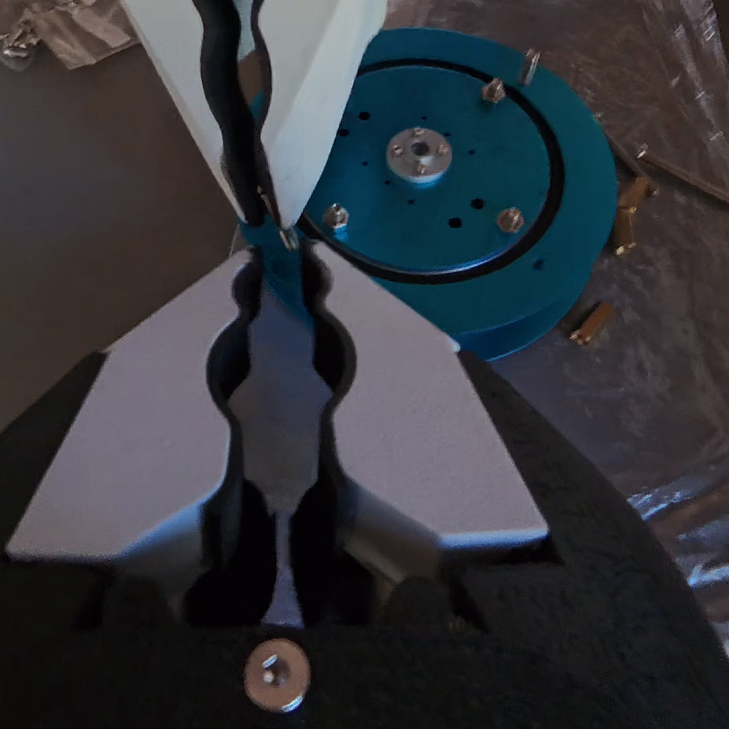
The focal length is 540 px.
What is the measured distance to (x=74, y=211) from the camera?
182mm

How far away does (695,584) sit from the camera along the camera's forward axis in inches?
6.34

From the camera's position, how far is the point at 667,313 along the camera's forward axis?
186mm

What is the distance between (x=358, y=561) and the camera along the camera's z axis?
15.3 cm

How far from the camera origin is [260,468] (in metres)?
0.160

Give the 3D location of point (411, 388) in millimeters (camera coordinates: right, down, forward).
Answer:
(7, 3, 91)

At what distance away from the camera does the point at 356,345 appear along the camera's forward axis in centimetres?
9.9

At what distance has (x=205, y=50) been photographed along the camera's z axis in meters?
0.111

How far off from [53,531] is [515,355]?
0.469 feet

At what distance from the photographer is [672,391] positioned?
178 millimetres

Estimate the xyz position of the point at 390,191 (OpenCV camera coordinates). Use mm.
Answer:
(7, -54, 164)

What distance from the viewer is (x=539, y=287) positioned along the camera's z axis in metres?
0.157

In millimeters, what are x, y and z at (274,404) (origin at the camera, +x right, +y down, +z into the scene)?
(-29, 11, 166)
